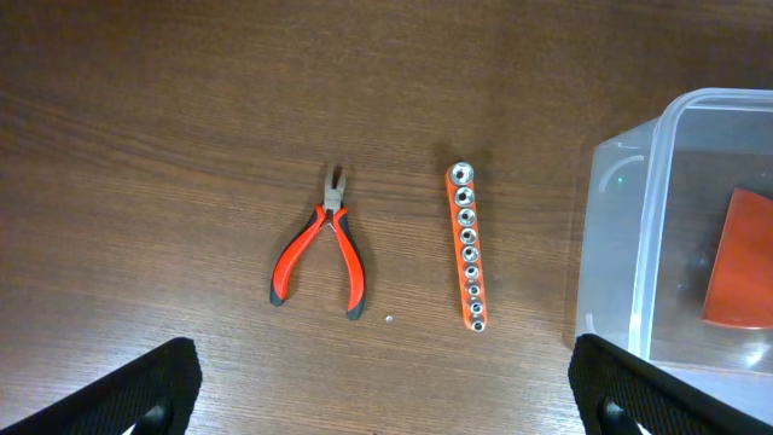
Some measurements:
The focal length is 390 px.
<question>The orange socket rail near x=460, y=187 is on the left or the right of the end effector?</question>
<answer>The side of the gripper that the orange socket rail near x=460, y=187 is on is the right.</answer>
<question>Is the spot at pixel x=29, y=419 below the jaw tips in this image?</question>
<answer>Yes.</answer>
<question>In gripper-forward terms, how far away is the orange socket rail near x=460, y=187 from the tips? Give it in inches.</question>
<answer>The remaining forward travel before the fingers are even with the orange socket rail near x=460, y=187 is 7.2 in.</answer>
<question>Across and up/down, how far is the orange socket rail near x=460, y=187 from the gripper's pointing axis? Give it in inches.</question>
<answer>In the gripper's frame, pointing the fingers straight at the orange socket rail near x=460, y=187 calls for a shift of 2.0 in right and 1.1 in down.</answer>
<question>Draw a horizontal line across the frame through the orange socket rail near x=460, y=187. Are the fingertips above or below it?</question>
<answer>The fingertips appear below the orange socket rail near x=460, y=187 in the frame.</answer>
